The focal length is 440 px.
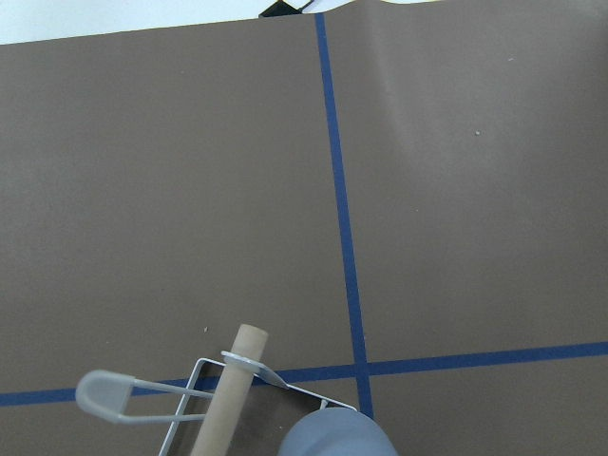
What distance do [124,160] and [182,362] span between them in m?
0.213

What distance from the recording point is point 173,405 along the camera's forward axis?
1.149 ft

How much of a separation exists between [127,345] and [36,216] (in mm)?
164

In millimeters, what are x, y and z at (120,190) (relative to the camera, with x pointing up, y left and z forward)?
(38, 179, 430)

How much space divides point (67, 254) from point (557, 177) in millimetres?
460

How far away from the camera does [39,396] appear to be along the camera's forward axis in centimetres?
35.8

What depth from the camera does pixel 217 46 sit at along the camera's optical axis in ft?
1.631

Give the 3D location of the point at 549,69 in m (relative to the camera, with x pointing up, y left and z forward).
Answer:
(0.168, -0.257, 0.461)

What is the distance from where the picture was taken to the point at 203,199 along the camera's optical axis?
42.2cm

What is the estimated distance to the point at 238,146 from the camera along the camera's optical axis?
0.443 metres

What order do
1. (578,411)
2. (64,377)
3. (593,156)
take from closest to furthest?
(578,411), (64,377), (593,156)

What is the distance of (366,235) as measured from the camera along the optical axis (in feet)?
1.310

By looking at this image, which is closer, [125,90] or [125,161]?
[125,161]

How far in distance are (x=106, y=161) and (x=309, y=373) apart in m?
0.289

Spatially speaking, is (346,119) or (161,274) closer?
(161,274)

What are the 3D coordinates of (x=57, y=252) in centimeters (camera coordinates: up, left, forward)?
(-2.1, 22.8, 40.8)

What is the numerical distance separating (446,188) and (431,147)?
4.6 centimetres

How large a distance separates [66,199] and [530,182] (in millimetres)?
444

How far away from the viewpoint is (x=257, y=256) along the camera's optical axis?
39.6 cm

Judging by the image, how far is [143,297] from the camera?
386 millimetres

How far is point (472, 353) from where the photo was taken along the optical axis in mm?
355

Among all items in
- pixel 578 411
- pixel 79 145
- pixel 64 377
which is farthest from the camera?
pixel 79 145

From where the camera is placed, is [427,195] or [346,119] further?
[346,119]
